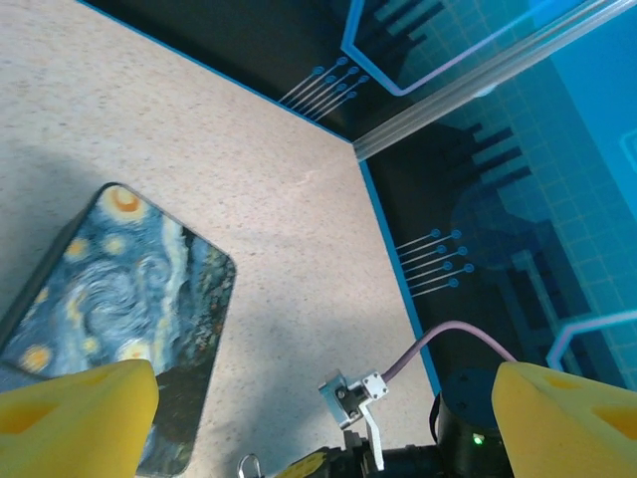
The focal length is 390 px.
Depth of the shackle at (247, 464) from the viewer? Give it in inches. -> about 14.4 in
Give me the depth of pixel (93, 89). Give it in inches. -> about 15.3 in
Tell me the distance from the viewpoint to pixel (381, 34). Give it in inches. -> about 24.5 in
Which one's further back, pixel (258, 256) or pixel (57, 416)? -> pixel (258, 256)
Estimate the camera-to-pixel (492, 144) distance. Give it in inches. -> about 30.2 in
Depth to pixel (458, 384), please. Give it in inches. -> about 11.7 in
